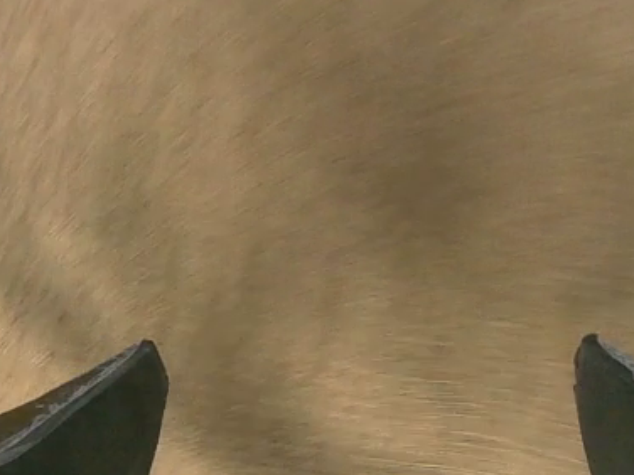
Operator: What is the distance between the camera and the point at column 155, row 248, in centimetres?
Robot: around 19.4 centimetres
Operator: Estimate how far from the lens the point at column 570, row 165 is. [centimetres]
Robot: around 17.2 centimetres
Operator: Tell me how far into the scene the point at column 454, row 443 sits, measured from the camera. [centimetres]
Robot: around 18.2 centimetres
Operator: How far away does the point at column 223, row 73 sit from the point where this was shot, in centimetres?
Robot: around 18.7 centimetres
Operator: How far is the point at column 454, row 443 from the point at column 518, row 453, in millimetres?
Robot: around 16 millimetres
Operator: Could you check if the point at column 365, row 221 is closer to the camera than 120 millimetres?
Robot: no
